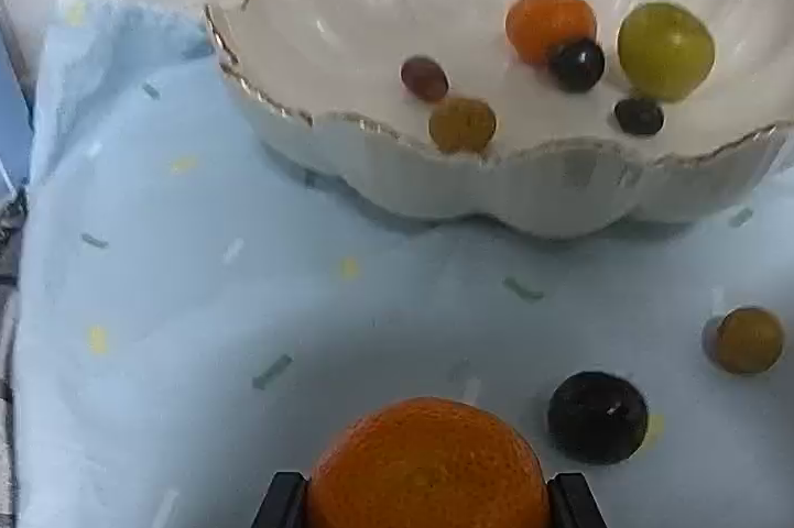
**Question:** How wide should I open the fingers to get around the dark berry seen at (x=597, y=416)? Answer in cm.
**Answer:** 2.8 cm

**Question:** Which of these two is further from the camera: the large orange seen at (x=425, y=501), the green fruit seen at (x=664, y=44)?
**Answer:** the green fruit

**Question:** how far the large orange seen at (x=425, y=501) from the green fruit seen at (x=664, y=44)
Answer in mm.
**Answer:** 260 mm

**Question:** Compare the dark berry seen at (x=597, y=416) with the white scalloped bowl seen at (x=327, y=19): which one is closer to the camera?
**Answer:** the dark berry

